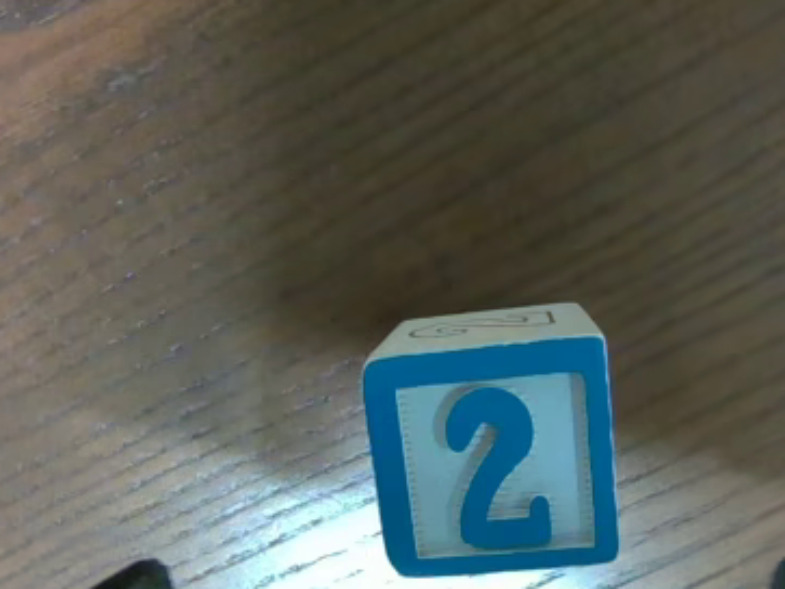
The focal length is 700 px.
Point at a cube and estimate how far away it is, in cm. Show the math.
Pixel: (485, 382)
Endpoints: (373, 452), (610, 430)
Size in pixels = sqrt((610 - 373)^2 + (452 - 430)^2) = 238 px
Real size: about 2.9 cm
Distance = focal length * real size / size in pixels = 700 * 2.9 / 238 = 8.5 cm
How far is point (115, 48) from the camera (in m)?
0.107
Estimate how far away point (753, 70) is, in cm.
10.2
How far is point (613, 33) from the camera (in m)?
0.103
